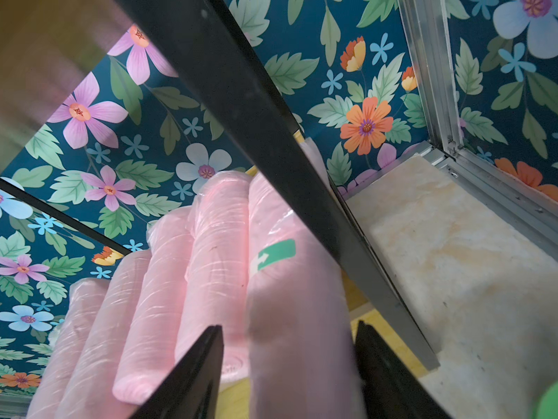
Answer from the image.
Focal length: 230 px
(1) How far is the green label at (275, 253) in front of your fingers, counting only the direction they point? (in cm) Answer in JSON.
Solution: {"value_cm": 2.1}
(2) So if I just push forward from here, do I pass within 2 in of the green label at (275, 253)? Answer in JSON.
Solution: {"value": true}
